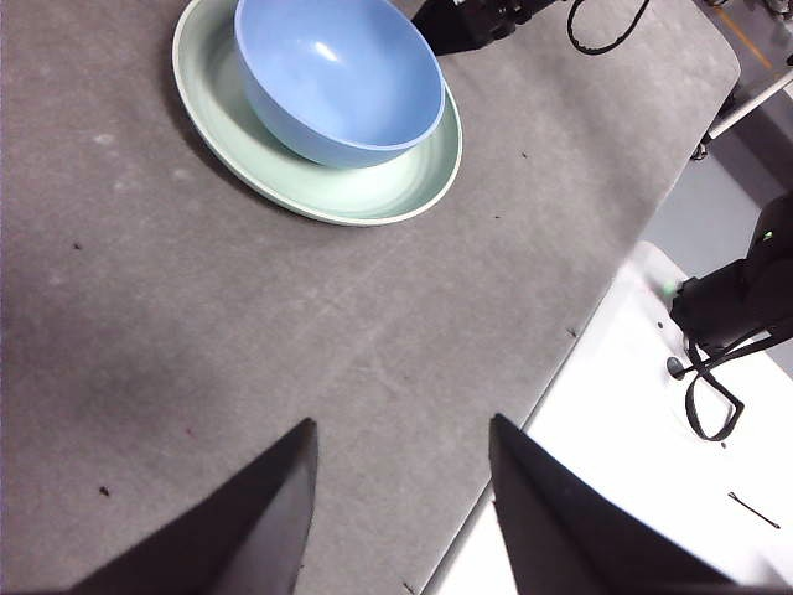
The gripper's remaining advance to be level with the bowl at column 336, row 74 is 33.7 cm.
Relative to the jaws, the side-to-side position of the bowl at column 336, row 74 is 5.2 cm to the left.
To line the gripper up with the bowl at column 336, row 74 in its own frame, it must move 8.0 cm up.
